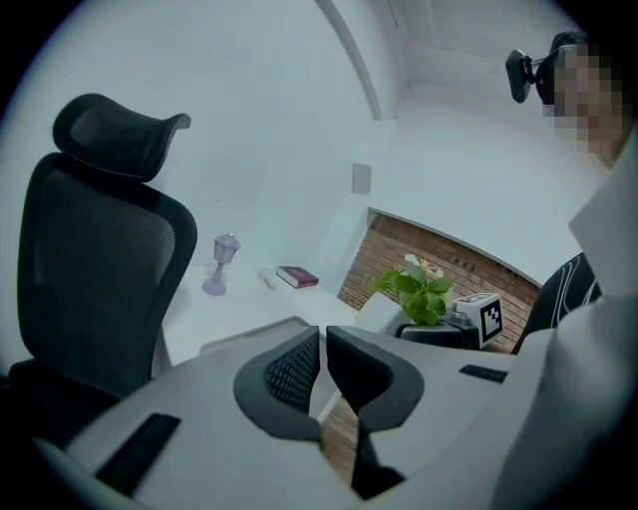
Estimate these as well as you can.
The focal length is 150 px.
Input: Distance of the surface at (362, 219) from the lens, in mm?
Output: The surface at (362, 219) sits about 1103 mm away.
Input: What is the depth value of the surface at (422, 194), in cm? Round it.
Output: Around 93 cm.
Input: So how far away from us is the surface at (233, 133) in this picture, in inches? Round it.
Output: Roughly 15 in from the viewpoint.
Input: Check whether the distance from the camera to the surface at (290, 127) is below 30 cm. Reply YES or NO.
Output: NO
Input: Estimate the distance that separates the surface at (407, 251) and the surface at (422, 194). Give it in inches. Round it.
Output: 17 in
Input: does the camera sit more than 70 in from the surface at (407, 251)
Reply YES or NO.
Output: NO
